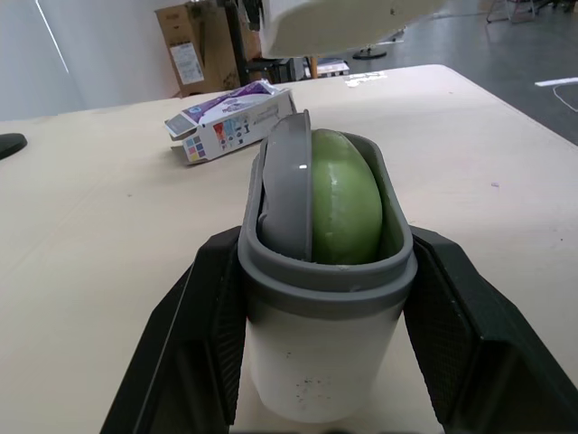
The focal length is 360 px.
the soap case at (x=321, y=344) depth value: 0.078 m
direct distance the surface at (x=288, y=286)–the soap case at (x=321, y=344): 0.018 m
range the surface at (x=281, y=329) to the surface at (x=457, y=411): 0.038 m
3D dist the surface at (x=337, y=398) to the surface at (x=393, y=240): 0.050 m
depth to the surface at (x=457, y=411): 0.068 m
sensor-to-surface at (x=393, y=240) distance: 0.081 m
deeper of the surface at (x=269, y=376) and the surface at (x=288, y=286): the surface at (x=269, y=376)
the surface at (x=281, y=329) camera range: 0.078 m
